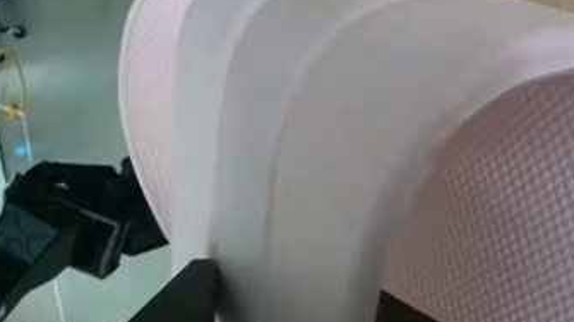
Looking through the camera, pixel 564,283 is about 13.4 centimetres away.
Looking through the camera, pixel 283,132 is about 8.7 centimetres away.
Looking through the camera, pixel 48,153 is about 316.3 centimetres away.
Looking through the camera, pixel 12,228 is about 38.2 centimetres away.
Looking through the camera, pixel 278,31 is about 9.5 centimetres away.
Looking through the camera, pixel 497,182 is about 13.2 centimetres away.
A straight line from pixel 564,283 to pixel 19,249 would be 35.8 centimetres long.
